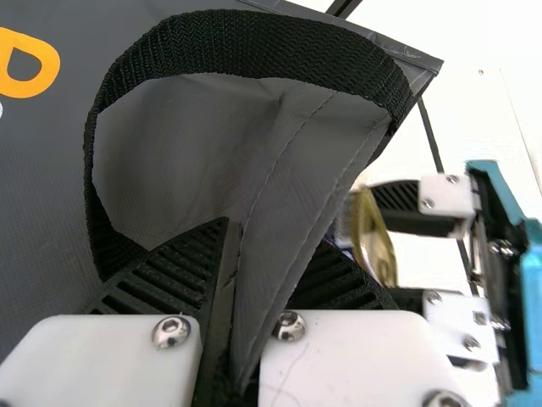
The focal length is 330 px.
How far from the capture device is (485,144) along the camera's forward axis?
62.9 cm

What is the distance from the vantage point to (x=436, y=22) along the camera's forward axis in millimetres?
530

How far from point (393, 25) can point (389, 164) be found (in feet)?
0.733

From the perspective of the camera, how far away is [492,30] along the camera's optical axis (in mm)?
586

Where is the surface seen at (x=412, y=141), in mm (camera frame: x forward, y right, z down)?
(534, 229, -92)

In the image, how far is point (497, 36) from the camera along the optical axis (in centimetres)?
60.4

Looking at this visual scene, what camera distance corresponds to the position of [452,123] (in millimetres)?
597

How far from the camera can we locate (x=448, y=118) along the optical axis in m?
0.594

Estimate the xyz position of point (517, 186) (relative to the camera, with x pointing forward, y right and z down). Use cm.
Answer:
(64.5, 48.5, -2.2)

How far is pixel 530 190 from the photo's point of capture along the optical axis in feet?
2.182

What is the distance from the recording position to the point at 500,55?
67.6 centimetres

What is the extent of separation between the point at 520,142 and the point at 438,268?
1.340ft

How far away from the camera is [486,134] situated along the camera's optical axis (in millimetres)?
639

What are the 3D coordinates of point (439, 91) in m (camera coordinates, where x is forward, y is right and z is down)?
(0.601, 0.308, -0.196)
